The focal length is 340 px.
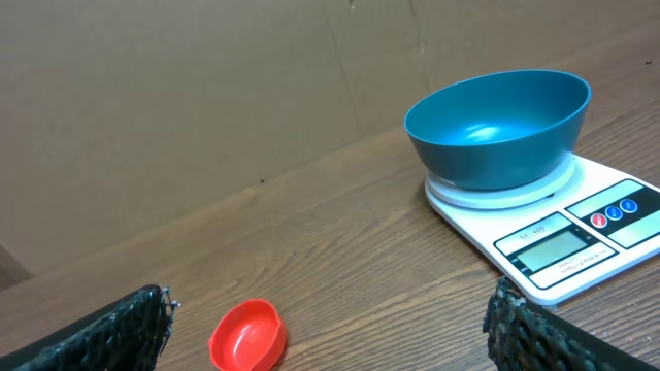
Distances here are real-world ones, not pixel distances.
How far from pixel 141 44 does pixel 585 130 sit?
24.28 inches

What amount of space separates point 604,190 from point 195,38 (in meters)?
0.54

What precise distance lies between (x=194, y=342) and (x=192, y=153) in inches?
13.00

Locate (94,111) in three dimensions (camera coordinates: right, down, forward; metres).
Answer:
(-0.364, -0.115, 0.509)

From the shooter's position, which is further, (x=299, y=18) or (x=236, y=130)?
(x=236, y=130)

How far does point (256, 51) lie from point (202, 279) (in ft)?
1.15

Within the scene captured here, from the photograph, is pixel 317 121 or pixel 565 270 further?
pixel 317 121

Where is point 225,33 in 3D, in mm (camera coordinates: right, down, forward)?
(-162, -233, 507)

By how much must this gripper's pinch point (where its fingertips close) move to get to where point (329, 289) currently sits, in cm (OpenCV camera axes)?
(-0.1, 6.9, 24.0)

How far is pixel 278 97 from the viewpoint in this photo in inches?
22.16

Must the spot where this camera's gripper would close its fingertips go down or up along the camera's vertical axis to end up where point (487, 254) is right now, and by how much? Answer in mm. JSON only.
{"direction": "down", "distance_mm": 24}

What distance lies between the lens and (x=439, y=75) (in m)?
0.61

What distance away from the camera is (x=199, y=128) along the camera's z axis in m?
0.55

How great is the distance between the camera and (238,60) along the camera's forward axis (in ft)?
1.73

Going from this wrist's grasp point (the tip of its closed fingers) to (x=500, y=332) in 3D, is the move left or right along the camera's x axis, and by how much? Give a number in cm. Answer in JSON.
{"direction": "right", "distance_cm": 4.7}

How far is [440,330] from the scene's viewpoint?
0.26 m

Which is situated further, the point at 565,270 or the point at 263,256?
the point at 263,256

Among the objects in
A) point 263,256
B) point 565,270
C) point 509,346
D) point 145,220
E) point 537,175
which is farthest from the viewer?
point 145,220

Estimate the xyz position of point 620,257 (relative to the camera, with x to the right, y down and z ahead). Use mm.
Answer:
(213, 52, 245)

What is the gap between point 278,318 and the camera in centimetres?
28.5

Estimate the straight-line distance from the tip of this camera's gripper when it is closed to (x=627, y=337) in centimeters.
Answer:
23.3

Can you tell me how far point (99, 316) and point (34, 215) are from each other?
0.65m

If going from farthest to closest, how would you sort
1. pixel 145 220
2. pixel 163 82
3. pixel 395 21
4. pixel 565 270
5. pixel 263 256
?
pixel 145 220, pixel 395 21, pixel 163 82, pixel 263 256, pixel 565 270

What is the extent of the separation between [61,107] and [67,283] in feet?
0.91

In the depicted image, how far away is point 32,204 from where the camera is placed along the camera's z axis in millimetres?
543

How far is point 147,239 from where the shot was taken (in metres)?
0.57

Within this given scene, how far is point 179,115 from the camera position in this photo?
0.54 meters
